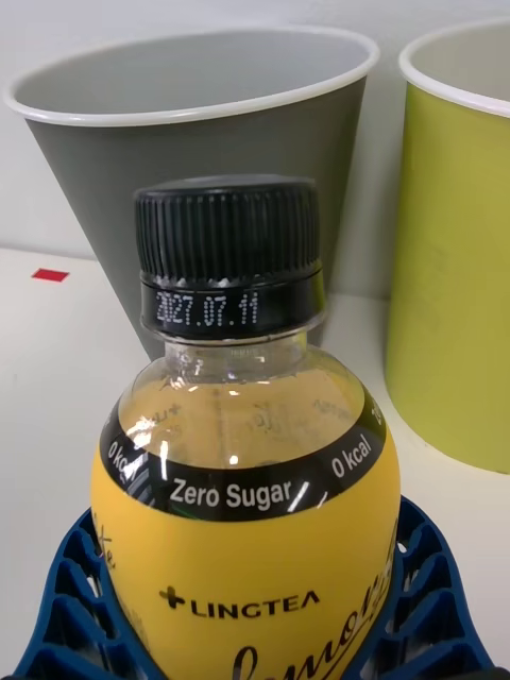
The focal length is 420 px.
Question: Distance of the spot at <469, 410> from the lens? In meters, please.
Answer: 0.255 meters

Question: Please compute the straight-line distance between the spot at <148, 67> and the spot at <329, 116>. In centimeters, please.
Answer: 17.8 centimeters

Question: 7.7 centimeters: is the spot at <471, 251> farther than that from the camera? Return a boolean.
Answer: true

